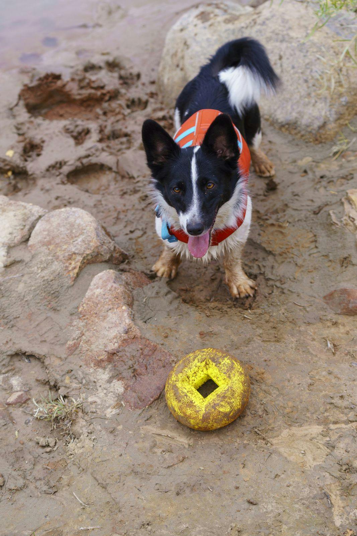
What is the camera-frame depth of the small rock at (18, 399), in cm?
254.9
